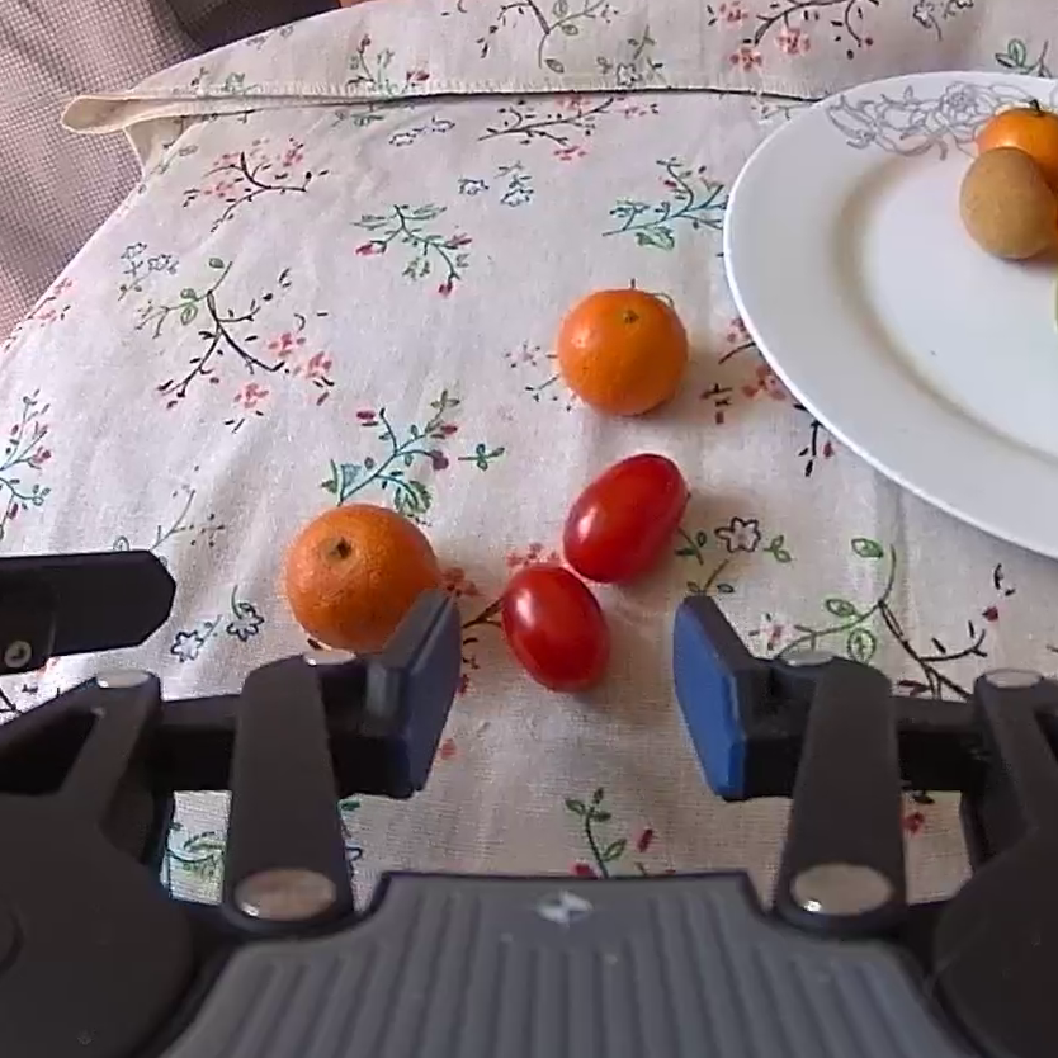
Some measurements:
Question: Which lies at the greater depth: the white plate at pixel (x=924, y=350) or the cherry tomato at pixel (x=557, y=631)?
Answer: white plate

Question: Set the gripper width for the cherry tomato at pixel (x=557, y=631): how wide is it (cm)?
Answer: 1.9

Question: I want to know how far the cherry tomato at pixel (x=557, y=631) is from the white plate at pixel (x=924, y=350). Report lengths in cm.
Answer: 11.5

